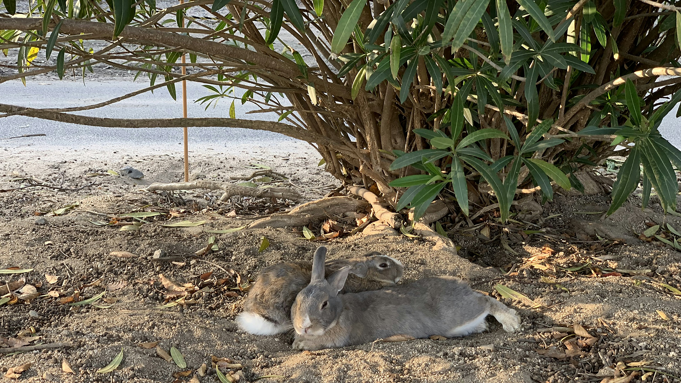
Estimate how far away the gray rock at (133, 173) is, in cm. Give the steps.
Opposite edges: (119, 169), (144, 176)
Real size: about 29.0 cm
Size in pixels = sqrt((144 - 119)^2 + (176 - 169)^2) = 26 px
Focal length: about 540 px
Depth = focal length * real size / size in pixels = 540 * 29.0 / 26 = 602.3 cm
